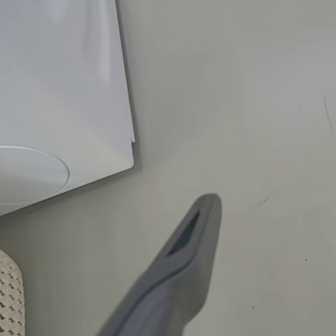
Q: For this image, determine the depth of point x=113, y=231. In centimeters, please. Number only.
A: 45
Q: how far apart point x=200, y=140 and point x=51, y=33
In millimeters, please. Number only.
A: 185
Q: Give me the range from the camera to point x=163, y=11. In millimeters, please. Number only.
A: 588
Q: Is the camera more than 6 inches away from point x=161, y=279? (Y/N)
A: N
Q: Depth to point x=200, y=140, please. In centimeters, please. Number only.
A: 45
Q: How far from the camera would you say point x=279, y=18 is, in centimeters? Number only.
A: 49
